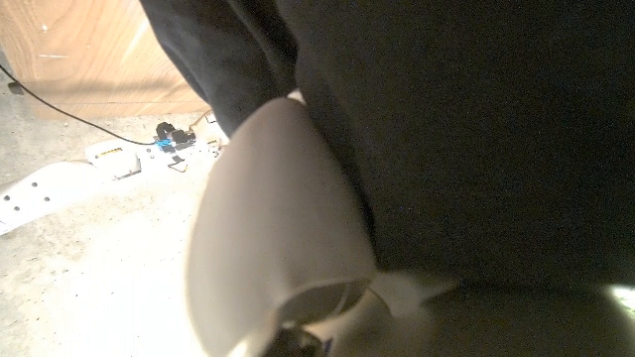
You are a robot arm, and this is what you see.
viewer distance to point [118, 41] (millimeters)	283
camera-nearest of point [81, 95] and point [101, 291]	point [81, 95]
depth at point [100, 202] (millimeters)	678
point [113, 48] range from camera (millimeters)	298
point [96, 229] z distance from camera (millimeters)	664
